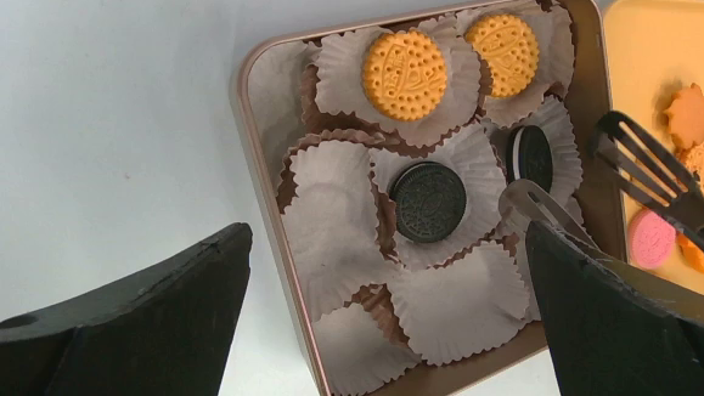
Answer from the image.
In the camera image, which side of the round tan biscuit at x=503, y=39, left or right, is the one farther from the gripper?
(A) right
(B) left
A
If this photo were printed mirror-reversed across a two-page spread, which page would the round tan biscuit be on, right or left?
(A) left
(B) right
A
